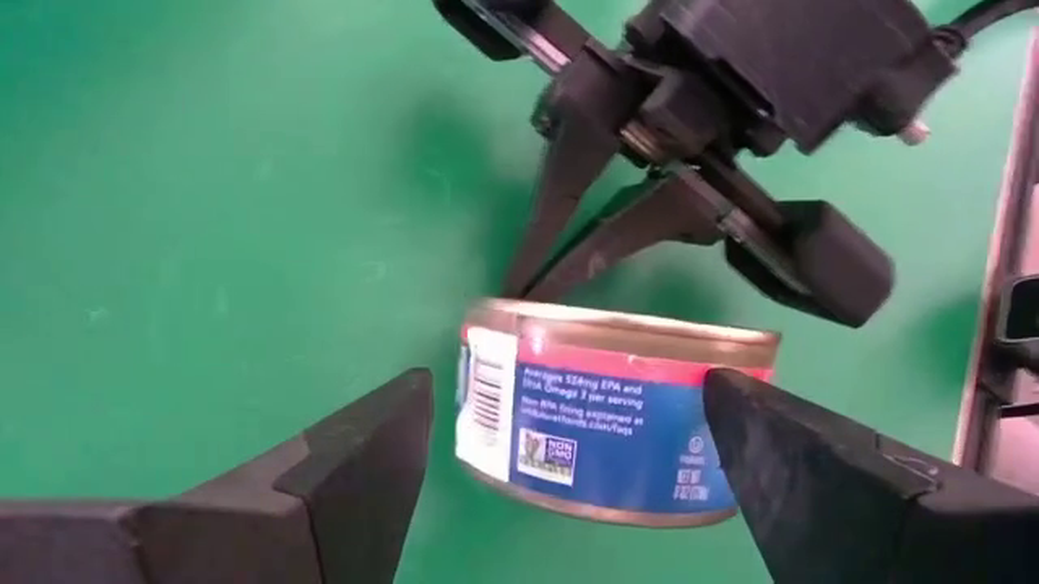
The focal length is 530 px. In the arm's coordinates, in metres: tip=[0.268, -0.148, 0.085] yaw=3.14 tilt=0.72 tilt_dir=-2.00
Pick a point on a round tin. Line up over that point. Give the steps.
Round tin: at (617, 430)
Going straight down, the gripper lands at: (572, 388)
Gap right in the image ~ 0.010 m
Gap up in the image ~ -0.009 m
Image right, in the arm's axes = (cos(yaw), sin(yaw)) = (cos(3.14), sin(3.14)) = (-1.000, 0.002)
Image up, in the arm's axes = (-sin(yaw), cos(yaw)) = (-0.002, -1.000)
Move = gap right * image right + gap up * image up = 0.010 * (-1.000, 0.002) + (-0.009) * (-0.002, -1.000) = (-0.010, 0.009) m
New position = tip + move = (0.268, -0.148) + (-0.010, 0.009) = (0.258, -0.139) m
Length of the move = sqrt((-0.010)**2 + 0.009**2) = 0.013 m
Lined up to begin with (within 0.02 m)? 0.013 < 0.02, so yes
